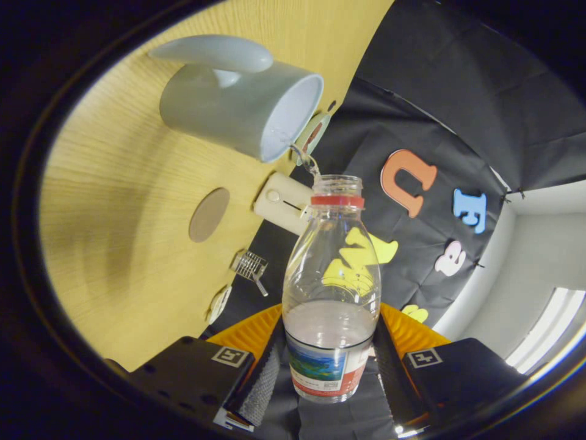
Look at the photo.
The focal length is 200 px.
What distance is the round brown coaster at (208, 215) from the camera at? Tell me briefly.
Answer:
Maybe 319 millimetres.
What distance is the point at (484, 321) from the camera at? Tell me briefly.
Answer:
Maybe 999 millimetres.
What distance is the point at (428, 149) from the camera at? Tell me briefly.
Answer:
Maybe 797 millimetres.
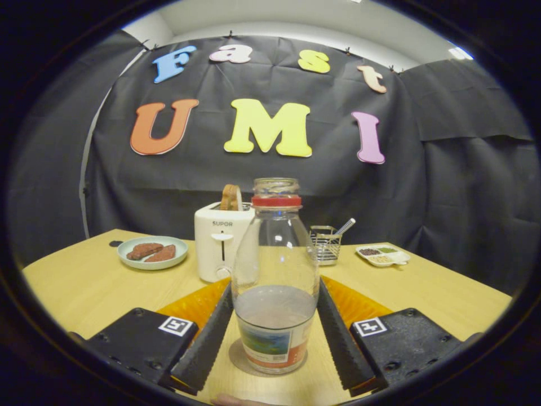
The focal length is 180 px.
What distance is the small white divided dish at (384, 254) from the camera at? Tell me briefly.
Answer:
Maybe 464 millimetres.
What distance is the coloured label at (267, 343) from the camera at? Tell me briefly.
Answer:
Maybe 94 millimetres.
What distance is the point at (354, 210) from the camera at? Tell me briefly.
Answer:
Maybe 708 millimetres.
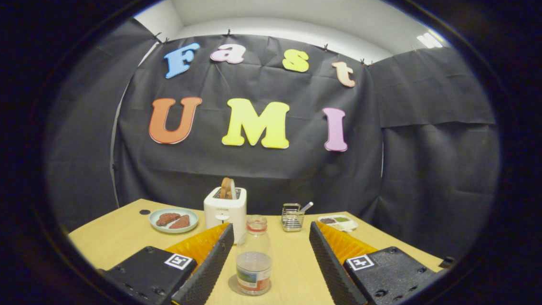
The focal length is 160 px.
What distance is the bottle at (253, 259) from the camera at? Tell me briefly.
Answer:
Maybe 167 millimetres.
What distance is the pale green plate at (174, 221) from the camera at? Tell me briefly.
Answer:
Maybe 461 millimetres.
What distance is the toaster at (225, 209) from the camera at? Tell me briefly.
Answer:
Maybe 384 millimetres.
